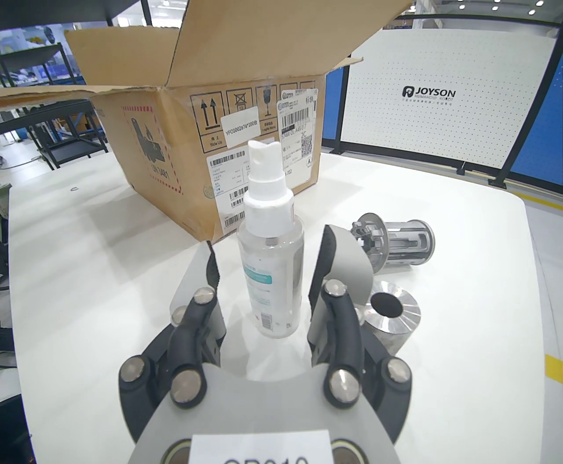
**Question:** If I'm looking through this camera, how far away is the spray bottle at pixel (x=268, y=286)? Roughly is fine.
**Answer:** Close to 13 cm.

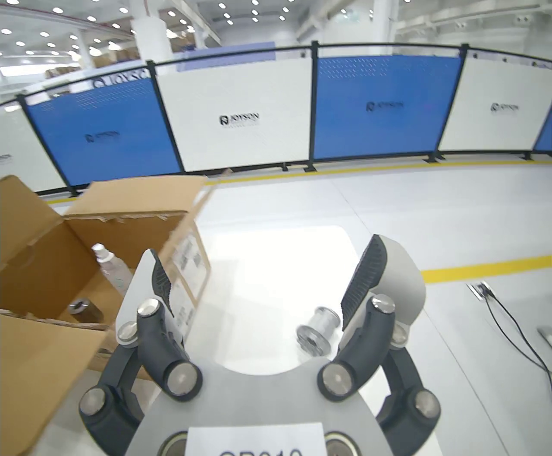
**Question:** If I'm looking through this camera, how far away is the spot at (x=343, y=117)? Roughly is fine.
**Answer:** Close to 216 cm.

